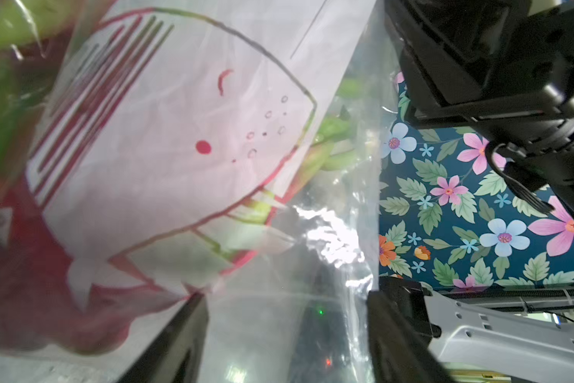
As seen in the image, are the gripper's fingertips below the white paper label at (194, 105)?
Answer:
yes
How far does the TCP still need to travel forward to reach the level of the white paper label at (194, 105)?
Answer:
0.032 meters
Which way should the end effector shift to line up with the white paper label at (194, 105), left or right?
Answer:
left
